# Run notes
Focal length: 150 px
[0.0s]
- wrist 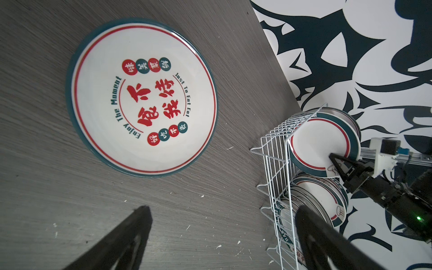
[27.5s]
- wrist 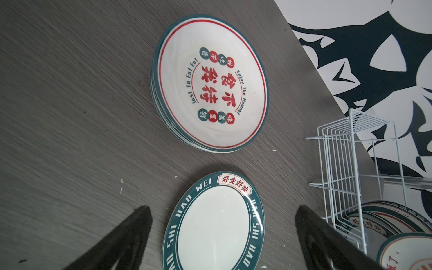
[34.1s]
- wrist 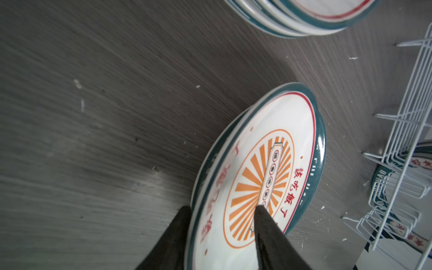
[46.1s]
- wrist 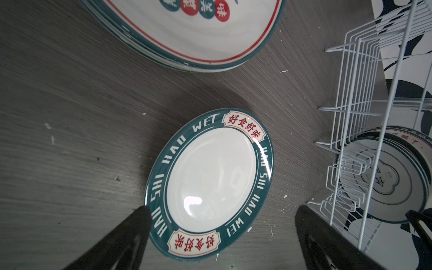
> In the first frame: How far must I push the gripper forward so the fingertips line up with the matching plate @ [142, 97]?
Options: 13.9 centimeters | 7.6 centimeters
13.9 centimeters
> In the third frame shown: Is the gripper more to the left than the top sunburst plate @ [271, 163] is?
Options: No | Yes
Yes
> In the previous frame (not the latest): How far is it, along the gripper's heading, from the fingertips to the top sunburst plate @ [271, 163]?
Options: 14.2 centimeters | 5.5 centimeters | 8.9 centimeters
5.5 centimeters
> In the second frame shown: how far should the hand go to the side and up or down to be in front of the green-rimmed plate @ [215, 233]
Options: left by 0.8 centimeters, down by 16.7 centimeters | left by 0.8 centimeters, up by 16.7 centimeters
left by 0.8 centimeters, down by 16.7 centimeters
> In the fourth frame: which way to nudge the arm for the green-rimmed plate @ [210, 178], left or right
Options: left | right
left
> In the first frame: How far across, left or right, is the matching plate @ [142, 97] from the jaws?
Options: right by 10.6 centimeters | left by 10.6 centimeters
left by 10.6 centimeters
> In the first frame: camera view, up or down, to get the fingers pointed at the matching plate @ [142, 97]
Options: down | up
up
